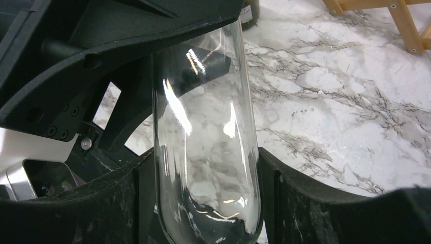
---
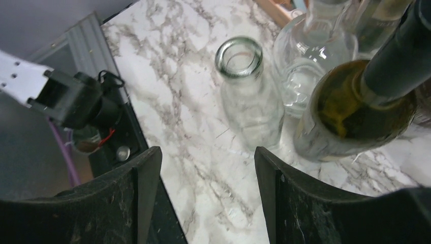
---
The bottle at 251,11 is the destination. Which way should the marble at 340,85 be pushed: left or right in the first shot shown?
Left.
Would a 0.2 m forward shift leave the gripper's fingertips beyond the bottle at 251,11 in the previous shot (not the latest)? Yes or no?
No.
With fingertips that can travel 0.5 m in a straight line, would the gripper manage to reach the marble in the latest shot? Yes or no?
Yes.
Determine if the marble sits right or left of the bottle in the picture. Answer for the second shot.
Left.
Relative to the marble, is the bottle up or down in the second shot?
Down.
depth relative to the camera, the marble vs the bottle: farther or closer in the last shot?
Farther.
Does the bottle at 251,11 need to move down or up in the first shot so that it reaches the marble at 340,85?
Down.
